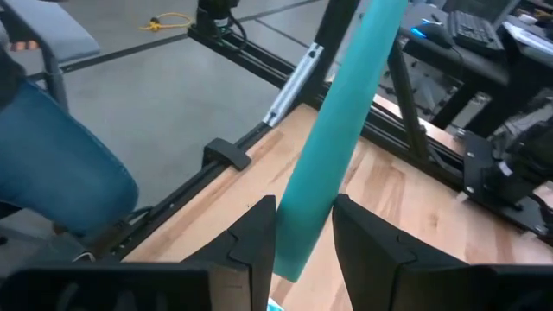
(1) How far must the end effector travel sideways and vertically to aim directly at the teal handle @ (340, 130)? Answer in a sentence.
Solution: Shift 1 cm right and 3 cm up.
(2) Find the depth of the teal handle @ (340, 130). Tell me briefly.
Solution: About 10 cm.
